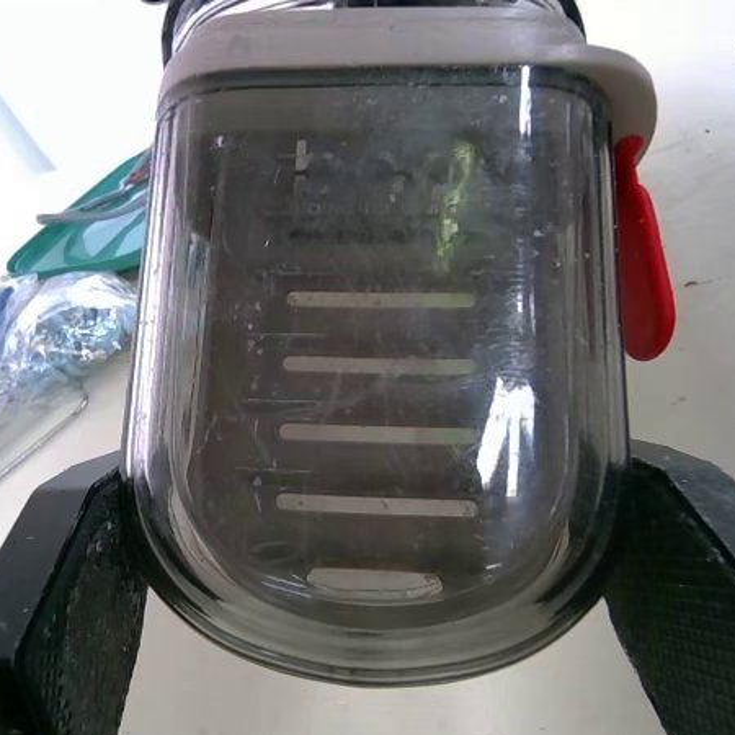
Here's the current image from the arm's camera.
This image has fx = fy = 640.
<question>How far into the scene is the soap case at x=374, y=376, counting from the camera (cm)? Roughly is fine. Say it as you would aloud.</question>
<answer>eight centimetres</answer>
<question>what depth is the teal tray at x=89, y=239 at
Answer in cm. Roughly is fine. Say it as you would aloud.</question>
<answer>fifty-four centimetres</answer>
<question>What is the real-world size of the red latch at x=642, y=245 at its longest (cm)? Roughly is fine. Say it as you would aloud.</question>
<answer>three centimetres</answer>
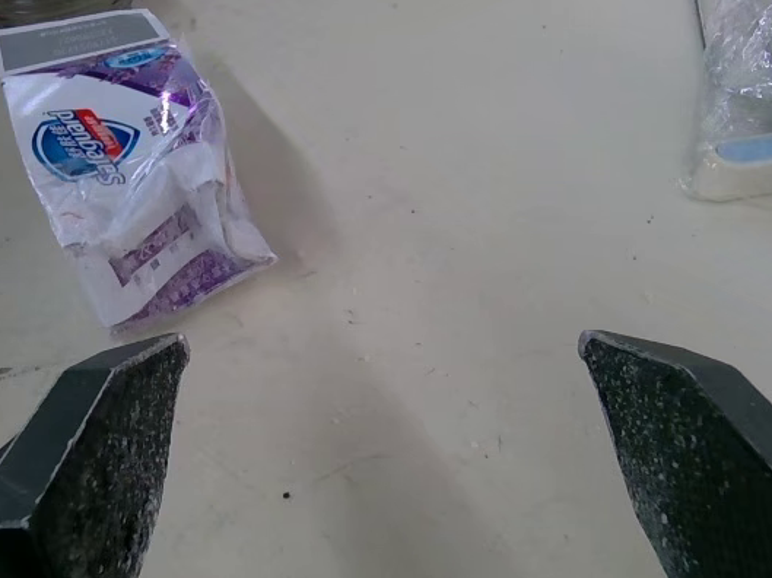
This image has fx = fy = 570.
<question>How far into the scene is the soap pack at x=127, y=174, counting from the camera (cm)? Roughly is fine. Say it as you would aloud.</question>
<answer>sixteen centimetres</answer>
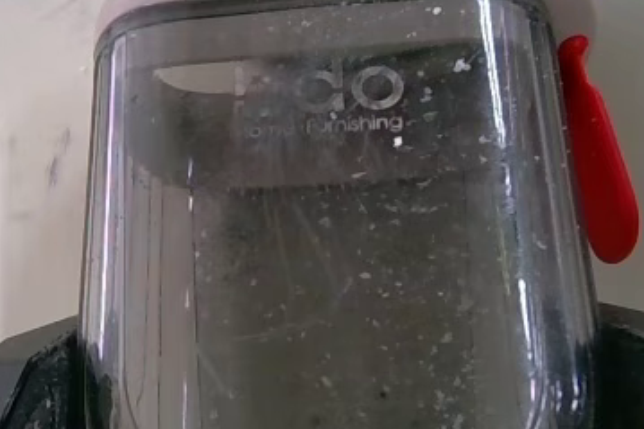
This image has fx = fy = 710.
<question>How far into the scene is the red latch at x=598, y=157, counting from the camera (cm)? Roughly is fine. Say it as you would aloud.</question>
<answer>nine centimetres</answer>
